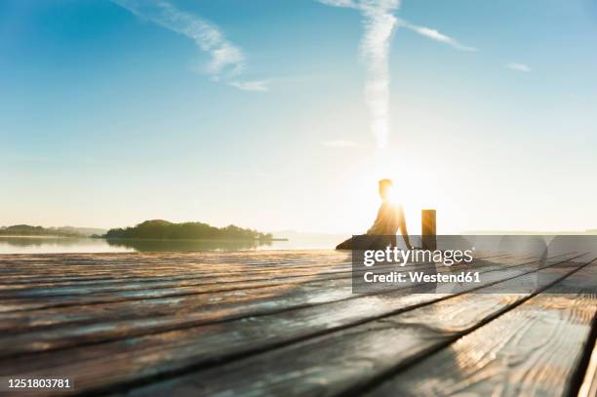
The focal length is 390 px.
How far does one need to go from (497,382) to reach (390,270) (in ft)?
10.2

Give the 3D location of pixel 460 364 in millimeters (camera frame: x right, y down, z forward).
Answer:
(466, 476, 1129)

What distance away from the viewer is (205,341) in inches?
50.1

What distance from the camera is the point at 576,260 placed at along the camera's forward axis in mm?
6672

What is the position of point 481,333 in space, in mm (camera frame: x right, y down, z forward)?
(708, 521, 1523)

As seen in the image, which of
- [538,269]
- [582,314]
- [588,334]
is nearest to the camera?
[588,334]

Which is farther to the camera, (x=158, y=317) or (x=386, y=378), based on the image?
(x=158, y=317)

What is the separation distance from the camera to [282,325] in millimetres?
1549

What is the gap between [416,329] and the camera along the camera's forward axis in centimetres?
152

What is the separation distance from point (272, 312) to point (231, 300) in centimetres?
37

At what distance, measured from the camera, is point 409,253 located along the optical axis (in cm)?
693

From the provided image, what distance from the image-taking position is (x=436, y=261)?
18.8ft

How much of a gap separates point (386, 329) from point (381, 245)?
7314mm

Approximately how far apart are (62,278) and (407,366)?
2.74 meters

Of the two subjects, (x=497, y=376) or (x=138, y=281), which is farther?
(x=138, y=281)

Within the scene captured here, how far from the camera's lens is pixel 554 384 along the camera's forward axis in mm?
1014

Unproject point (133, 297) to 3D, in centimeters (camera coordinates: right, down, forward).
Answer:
(-90, 54, 215)

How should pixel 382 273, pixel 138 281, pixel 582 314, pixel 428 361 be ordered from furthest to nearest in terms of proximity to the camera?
1. pixel 382 273
2. pixel 138 281
3. pixel 582 314
4. pixel 428 361

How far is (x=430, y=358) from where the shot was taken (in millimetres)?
1164

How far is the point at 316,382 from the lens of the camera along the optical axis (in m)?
0.95

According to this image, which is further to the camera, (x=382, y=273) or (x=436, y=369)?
(x=382, y=273)

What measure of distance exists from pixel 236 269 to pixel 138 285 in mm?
1391

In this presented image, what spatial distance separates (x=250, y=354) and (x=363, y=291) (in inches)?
61.0
